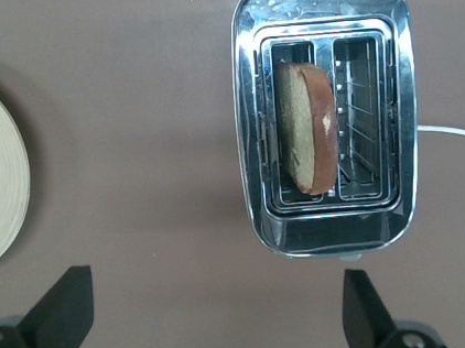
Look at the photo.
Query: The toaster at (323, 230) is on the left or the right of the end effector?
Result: right
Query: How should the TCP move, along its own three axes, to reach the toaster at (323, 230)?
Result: 7.7 cm right, then 5.9 cm down, then 20.6 cm forward
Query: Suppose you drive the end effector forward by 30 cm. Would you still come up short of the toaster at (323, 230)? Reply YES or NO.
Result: NO
